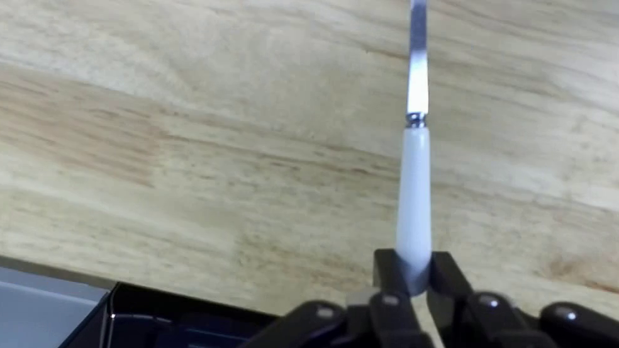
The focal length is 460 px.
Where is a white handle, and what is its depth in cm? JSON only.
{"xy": [412, 247], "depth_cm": 16.0}
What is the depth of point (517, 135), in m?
0.249
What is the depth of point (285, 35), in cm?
23.4
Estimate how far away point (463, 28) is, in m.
0.229
